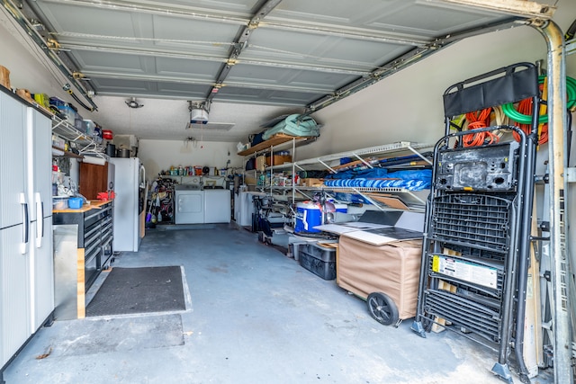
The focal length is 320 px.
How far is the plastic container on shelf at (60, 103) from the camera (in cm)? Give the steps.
Edges: (49, 101), (69, 107)
Actual size ≈ 20.3 cm
Size in pixels = √((69 - 49)² + (107 - 101)²) = 21 px
Depth = focal length · actual size / size in pixels = 320 · 20.3 / 21 = 309.3 cm
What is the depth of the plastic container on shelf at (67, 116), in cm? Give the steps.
Edges: (57, 107), (74, 120)
Actual size ≈ 22.6 cm
Size in pixels = √((74 - 57)² + (120 - 107)²) = 21 px
Depth = focal length · actual size / size in pixels = 320 · 22.6 / 21 = 344.4 cm
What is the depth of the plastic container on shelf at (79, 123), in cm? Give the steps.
Edges: (77, 113), (81, 132)
Actual size ≈ 21.8 cm
Size in pixels = √((81 - 77)² + (132 - 113)²) = 19 px
Depth = focal length · actual size / size in pixels = 320 · 21.8 / 19 = 367.2 cm
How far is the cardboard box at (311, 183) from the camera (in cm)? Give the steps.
Edges: (299, 181), (323, 183)
Actual size ≈ 34.2 cm
Size in pixels = √((323 - 299)² + (183 - 181)²) = 24 px
Depth = focal length · actual size / size in pixels = 320 · 34.2 / 24 = 456.0 cm
